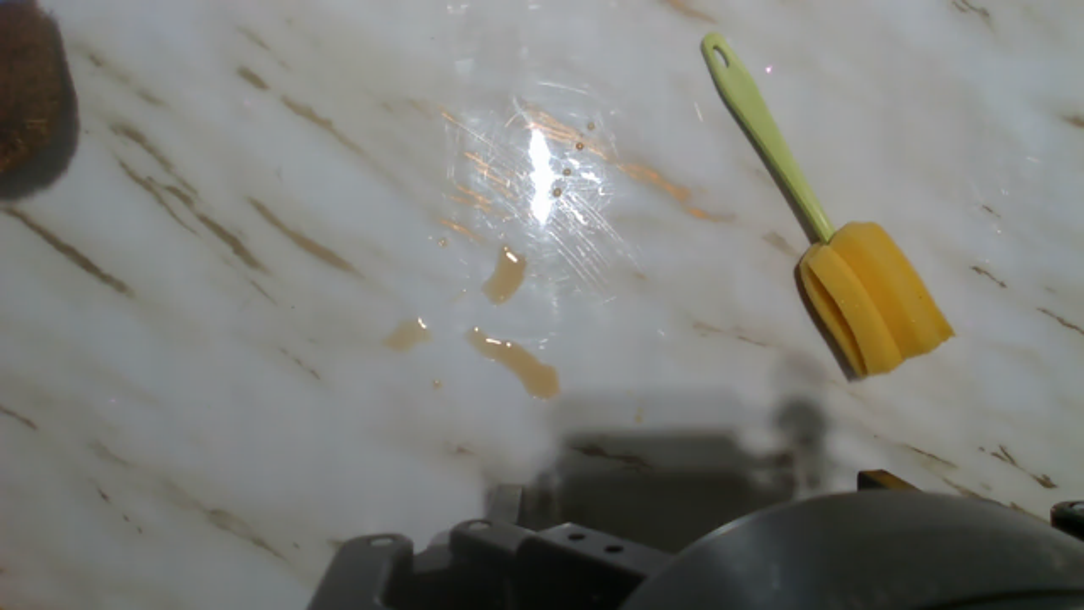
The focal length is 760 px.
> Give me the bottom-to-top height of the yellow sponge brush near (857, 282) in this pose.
46 mm.
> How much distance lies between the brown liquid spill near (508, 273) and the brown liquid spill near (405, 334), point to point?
67 mm.
